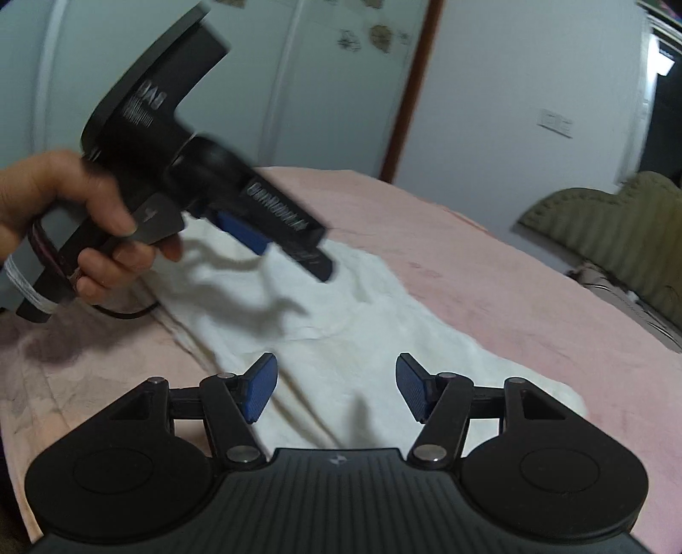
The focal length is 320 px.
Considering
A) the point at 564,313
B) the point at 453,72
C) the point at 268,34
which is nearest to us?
the point at 564,313

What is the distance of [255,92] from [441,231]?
81.2 cm

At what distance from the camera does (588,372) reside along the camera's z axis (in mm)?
299

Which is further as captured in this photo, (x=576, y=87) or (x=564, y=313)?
(x=576, y=87)

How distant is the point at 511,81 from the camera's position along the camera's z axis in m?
1.141

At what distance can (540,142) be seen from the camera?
1147mm

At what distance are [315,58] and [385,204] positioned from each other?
826mm

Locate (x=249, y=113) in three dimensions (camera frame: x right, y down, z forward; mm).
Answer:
(-303, -596, 954)

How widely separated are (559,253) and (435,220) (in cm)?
99.5

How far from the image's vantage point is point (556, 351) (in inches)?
13.02

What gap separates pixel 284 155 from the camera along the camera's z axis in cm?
115.9

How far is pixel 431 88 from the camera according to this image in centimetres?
140.3

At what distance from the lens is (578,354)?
13.08 inches

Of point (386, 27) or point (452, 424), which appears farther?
point (386, 27)

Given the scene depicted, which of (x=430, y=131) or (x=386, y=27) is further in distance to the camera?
(x=430, y=131)

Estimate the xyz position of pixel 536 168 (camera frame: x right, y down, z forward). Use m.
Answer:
(0.913, -0.546, 1.195)

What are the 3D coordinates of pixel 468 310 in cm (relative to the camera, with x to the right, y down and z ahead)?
(16.2, 2.9, 37.3)

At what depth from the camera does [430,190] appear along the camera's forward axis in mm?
1573

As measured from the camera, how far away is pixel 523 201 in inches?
50.14

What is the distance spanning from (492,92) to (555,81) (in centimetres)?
34.5

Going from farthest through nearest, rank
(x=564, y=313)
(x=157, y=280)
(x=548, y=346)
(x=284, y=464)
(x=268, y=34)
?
(x=268, y=34) > (x=564, y=313) > (x=548, y=346) > (x=157, y=280) > (x=284, y=464)

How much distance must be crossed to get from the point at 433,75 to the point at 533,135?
0.622 m

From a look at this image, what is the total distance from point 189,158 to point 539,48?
1.741 meters
